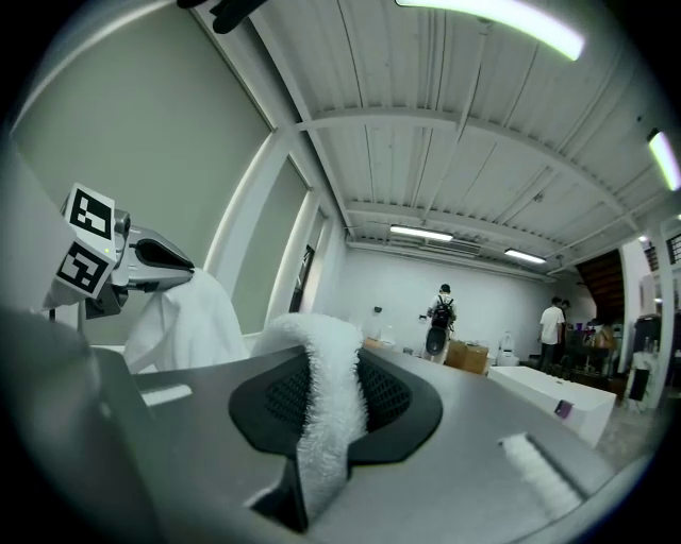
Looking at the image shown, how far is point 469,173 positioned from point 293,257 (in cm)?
255.5

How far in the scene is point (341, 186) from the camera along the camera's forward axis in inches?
99.32

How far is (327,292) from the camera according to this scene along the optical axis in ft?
11.045

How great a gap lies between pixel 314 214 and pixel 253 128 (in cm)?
132.0

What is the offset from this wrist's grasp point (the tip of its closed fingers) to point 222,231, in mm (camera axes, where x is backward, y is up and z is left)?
(-959, 325, 914)

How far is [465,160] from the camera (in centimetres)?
141.7

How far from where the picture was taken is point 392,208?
2.710 meters

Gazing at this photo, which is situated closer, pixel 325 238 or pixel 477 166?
pixel 477 166

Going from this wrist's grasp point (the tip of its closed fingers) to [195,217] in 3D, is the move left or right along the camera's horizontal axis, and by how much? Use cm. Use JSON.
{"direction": "left", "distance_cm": 102.2}

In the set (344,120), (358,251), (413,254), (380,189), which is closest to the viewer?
(344,120)

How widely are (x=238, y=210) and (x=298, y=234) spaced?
104.7 centimetres

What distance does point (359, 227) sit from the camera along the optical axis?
12.401 feet

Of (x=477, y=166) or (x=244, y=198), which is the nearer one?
(x=244, y=198)

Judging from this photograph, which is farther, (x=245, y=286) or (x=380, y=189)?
(x=380, y=189)

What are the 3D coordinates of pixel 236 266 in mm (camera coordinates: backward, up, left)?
(-1156, 0, 843)

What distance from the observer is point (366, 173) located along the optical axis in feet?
7.138

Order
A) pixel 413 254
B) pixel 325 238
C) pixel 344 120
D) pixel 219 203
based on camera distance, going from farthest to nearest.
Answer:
pixel 413 254 → pixel 325 238 → pixel 344 120 → pixel 219 203

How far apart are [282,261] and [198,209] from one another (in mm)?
1209

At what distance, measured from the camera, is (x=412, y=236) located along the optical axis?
3.675 m

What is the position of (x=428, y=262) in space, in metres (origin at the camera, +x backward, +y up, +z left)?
(-3.879, 0.083, -2.245)

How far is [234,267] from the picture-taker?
1.138 meters

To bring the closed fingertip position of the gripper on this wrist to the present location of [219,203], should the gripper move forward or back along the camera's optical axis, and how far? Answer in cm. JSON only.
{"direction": "forward", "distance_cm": 93.3}

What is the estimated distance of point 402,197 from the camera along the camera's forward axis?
2.474m

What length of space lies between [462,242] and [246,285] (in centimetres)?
394.1

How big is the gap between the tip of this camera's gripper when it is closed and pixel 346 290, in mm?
4111

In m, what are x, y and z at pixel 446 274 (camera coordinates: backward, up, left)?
(-3.692, -0.219, -2.678)

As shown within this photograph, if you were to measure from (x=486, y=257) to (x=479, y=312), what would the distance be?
147.7 cm
